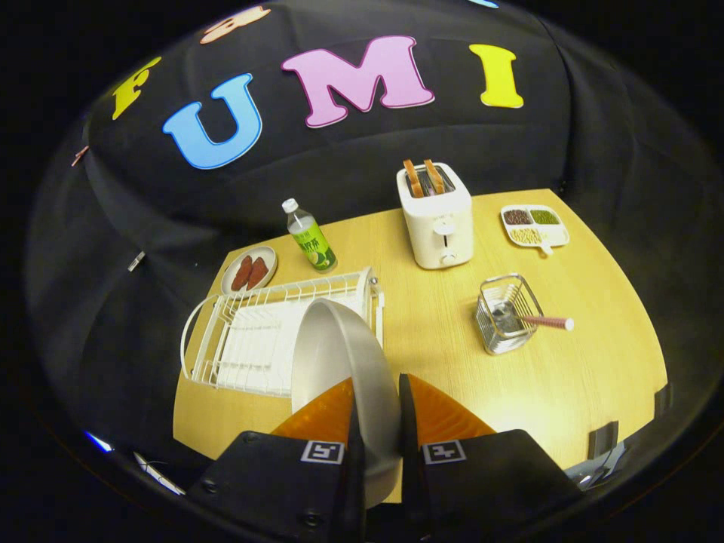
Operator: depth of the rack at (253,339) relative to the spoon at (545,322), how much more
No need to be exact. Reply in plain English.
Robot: Roughly 251 mm.
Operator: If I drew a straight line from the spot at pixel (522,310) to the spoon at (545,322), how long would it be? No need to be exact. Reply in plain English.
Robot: Approximately 90 mm.
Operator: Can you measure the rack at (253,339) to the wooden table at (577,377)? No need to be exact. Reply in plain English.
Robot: It's about 610 mm.
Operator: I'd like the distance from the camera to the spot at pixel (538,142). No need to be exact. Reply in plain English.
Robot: The spot at pixel (538,142) sits about 540 mm away.
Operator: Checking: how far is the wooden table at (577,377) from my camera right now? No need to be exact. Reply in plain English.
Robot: The camera is 228 mm from the wooden table at (577,377).
